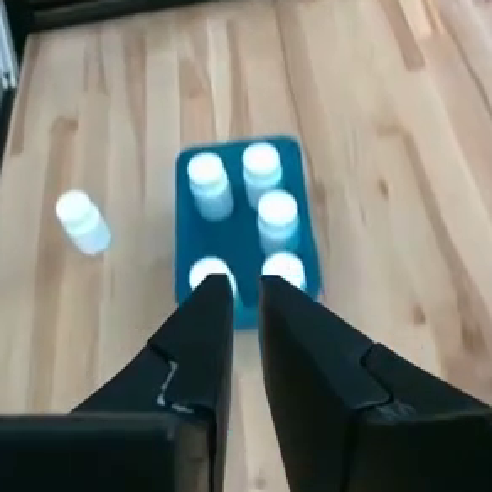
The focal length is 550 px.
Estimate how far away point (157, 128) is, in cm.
68.0
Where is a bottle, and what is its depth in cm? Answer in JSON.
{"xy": [80, 216], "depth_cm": 54.1}
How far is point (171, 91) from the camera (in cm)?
71.3
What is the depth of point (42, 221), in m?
0.630
